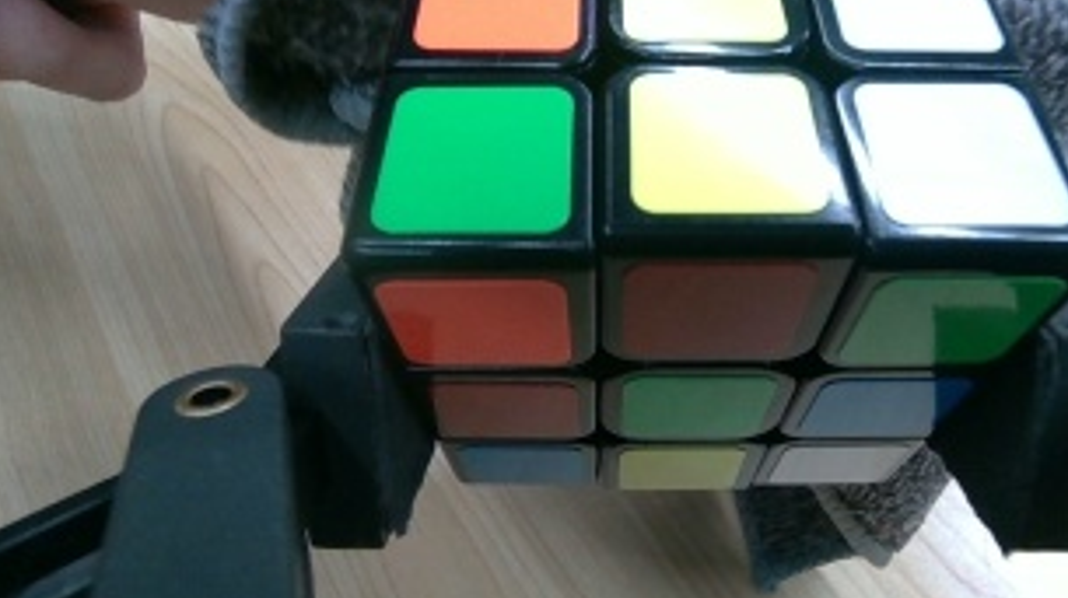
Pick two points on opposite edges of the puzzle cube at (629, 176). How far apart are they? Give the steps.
Real size ≈ 6.2 cm
Opposite edges: (352, 204), (1049, 134)
Size in the image = sqrt((1049 - 352)^2 + (204 - 134)^2) = 701 px
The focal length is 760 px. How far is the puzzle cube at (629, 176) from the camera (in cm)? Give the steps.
Depth = focal length * real size / size in the image = 760 * 6.2 / 701 = 6.7 cm
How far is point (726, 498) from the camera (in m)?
0.226
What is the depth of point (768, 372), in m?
0.079
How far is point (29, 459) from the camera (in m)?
0.183
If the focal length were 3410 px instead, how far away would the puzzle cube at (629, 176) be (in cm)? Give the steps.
Depth = focal length * real size / size in the image = 3410 * 6.2 / 701 = 30.2 cm
